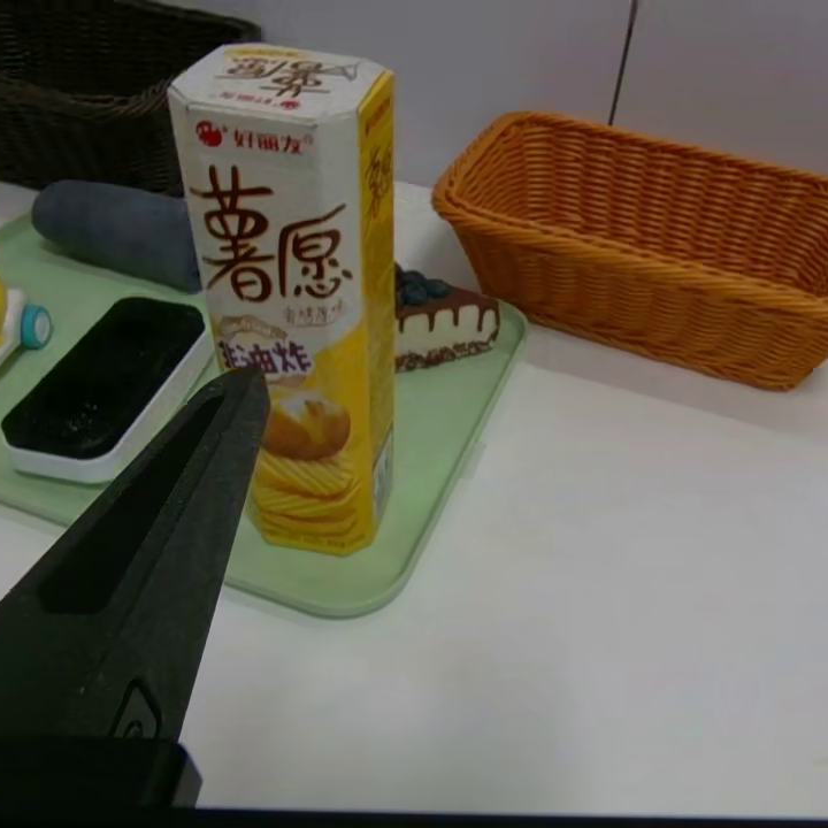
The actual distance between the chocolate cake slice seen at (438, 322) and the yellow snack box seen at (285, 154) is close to 23.1 centimetres.
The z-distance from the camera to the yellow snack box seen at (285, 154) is 22.1 centimetres.
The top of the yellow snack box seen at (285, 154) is 21.5 centimetres above the table.
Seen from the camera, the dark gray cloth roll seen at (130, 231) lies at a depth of 48.0 centimetres.
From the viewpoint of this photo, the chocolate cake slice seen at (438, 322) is 44.9 centimetres away.
